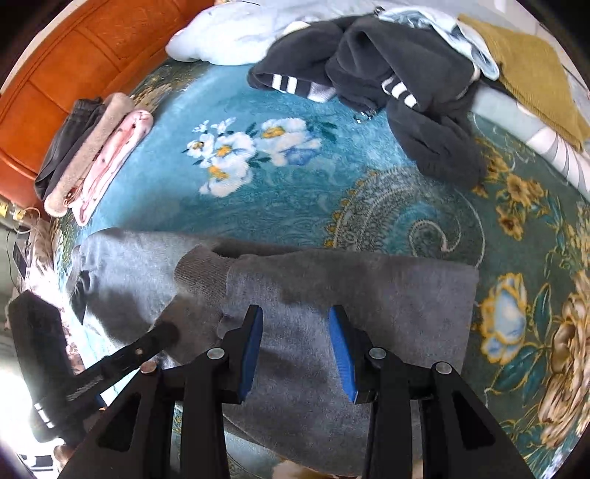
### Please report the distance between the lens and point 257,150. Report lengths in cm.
approx. 26.3 centimeters

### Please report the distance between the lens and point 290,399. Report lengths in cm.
approx. 14.4 centimeters

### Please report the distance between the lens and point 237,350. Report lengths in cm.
approx. 7.9 centimeters

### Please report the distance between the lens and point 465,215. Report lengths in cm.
approx. 17.0 centimeters

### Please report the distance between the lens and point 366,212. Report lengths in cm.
approx. 20.1 centimeters

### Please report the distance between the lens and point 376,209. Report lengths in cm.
approx. 19.9 centimeters

